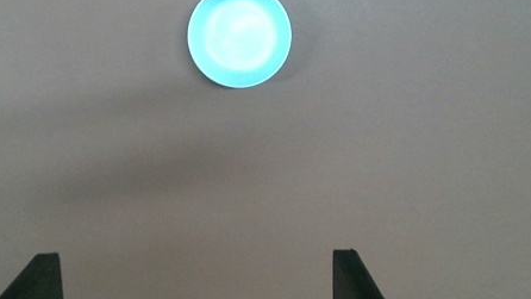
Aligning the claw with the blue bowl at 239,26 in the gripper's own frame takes 1.2 inches to the right and 3.6 inches up.
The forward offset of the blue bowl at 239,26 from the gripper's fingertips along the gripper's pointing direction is 16.6 inches.
